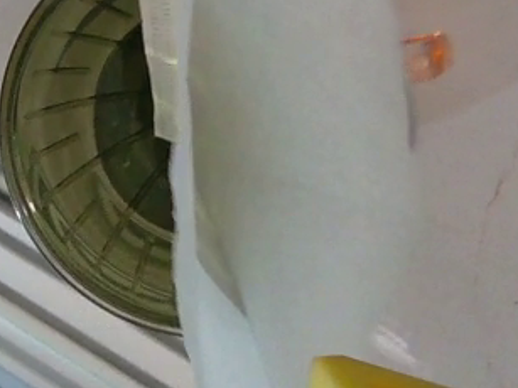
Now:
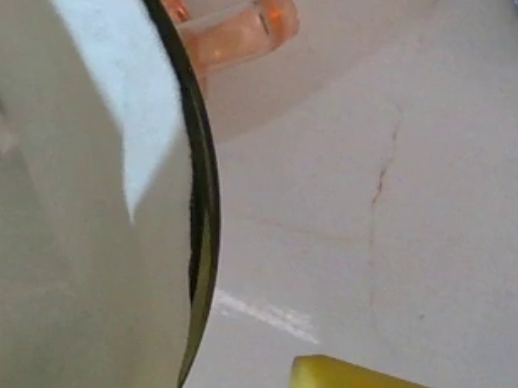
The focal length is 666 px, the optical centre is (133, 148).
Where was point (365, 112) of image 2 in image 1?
[494, 132]
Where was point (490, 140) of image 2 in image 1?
out of view
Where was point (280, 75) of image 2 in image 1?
[429, 94]
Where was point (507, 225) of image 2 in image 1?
out of view
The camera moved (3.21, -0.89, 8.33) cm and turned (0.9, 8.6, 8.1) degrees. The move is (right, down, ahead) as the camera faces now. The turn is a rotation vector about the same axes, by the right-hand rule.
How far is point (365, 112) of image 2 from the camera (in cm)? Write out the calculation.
Same point in image 1: (494, 132)
Lens distortion: small
Without the rotation = (494, 132) rotated by (-0.9, -8.6, -8.1) degrees = (369, 103)
Parallax in y = 103 − 112 = -9 px, too small to triangulate
Depth by eye ≈ 23.7 cm
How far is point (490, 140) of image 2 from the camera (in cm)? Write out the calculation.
Same point in image 1: out of view, so can't triangulate
Depth by eye ≈ 23.5 cm
